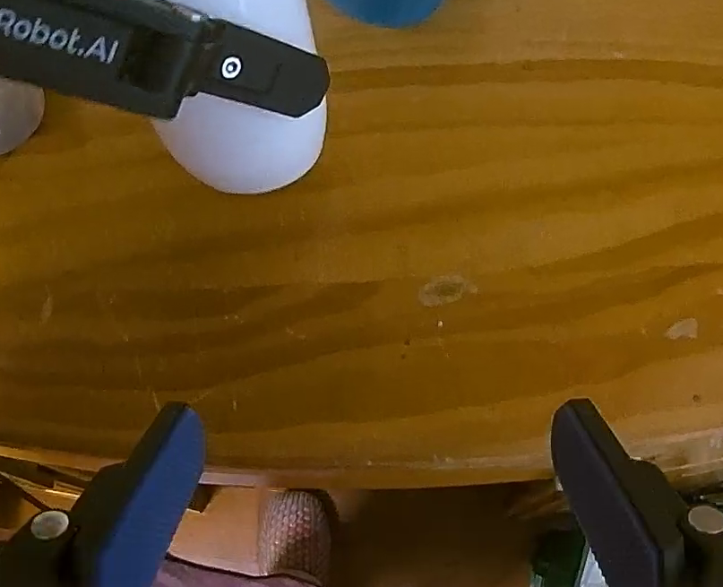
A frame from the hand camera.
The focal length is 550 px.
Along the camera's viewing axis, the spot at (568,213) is 7.3 in out.
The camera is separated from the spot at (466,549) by 30.4 in.
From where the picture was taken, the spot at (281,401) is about 6.7 in away.
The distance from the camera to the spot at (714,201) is 7.1 in.
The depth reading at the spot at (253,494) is 33.8 in.
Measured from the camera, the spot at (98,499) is 3.1 in away.
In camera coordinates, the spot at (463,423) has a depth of 6.2 in.
